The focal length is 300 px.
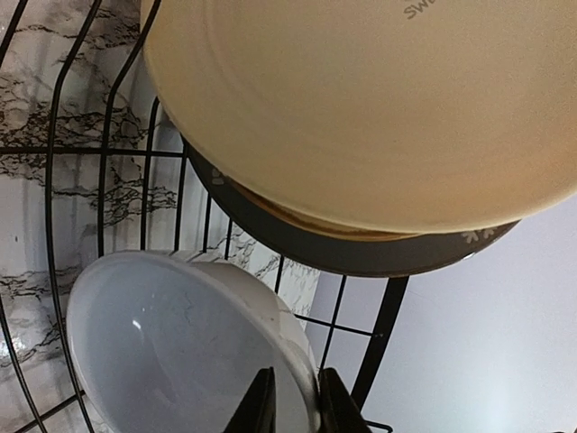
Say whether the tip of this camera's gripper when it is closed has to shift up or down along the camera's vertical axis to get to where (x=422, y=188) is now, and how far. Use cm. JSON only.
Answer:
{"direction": "up", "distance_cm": 6.2}

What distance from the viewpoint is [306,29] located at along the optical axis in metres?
0.09

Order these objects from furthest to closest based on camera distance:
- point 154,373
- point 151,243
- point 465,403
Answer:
point 465,403, point 151,243, point 154,373

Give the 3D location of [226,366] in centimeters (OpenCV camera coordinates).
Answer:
(-3.2, 6.7, 13.0)

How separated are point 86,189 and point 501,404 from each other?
0.97 m

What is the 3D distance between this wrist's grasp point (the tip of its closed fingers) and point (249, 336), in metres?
0.04

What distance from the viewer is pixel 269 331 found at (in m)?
0.08

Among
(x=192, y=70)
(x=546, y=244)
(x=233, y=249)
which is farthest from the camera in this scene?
(x=546, y=244)

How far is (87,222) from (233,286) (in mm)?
97

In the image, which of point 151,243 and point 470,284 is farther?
point 470,284

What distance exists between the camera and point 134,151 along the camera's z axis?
0.14m

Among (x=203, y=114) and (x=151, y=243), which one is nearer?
(x=203, y=114)

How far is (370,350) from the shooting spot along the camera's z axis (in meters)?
0.23

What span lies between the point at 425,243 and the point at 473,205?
7.4 cm

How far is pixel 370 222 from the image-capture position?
0.07m

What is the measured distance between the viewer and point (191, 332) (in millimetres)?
132

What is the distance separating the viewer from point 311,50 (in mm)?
87

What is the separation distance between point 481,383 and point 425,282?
33.7cm

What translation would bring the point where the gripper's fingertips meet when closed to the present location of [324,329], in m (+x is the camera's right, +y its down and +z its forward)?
(0.076, 0.220, 0.653)

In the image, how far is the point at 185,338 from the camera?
0.13 metres

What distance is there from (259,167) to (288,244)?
7.0 cm

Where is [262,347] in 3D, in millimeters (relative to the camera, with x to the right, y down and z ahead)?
(-13, 52, 120)

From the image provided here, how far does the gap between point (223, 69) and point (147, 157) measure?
0.09 metres

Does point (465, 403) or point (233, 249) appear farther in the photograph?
point (465, 403)

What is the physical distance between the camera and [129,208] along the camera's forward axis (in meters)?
0.15

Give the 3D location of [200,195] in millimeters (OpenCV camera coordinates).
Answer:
(-68, -20, 214)

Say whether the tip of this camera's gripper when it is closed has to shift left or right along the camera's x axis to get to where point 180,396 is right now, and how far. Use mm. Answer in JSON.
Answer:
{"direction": "left", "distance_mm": 59}
